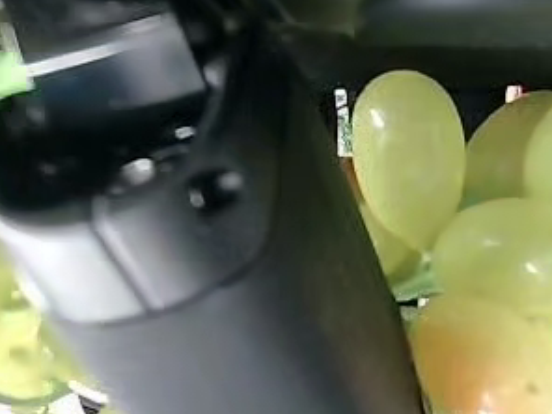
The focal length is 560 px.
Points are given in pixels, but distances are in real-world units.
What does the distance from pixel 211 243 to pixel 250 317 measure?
1.0 cm

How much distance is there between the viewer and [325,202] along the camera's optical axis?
0.067 m

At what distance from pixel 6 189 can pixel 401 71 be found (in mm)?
64

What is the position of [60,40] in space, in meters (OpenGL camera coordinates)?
(-0.021, 0.016, -0.063)

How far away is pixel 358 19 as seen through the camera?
64 mm

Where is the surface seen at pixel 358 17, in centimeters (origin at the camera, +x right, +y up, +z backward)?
(0.9, 2.1, -6.4)

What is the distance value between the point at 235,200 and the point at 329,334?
0.021m

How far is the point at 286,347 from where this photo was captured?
0.216 ft

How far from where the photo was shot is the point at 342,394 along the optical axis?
71mm

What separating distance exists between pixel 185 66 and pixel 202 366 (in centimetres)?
3.3

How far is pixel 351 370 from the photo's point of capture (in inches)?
2.80

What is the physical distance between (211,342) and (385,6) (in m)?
0.041

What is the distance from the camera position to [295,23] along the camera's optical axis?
0.214 ft

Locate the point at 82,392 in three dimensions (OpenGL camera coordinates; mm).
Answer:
(-41, -40, -130)

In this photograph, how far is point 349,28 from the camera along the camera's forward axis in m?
0.066

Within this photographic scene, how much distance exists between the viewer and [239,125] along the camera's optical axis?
0.059m

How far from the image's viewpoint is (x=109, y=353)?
66 millimetres

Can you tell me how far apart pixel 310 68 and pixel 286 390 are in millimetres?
54
